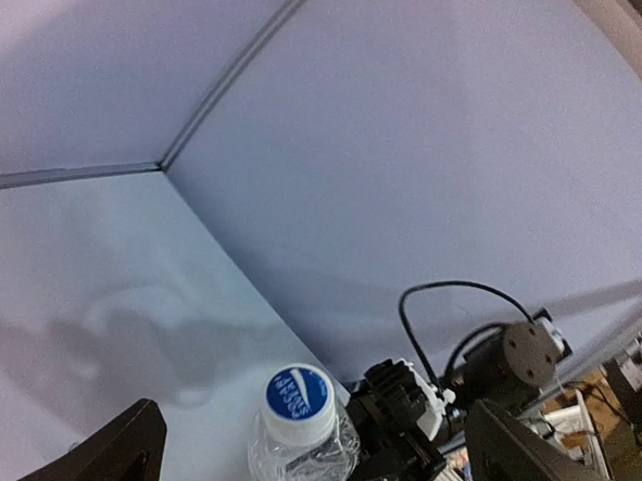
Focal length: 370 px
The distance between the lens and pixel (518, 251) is 0.676 meters.
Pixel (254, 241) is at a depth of 0.852 meters.
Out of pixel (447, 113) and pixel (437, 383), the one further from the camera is pixel (447, 113).
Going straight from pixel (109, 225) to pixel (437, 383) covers 0.595 meters.
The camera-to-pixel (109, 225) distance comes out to 0.601 meters.
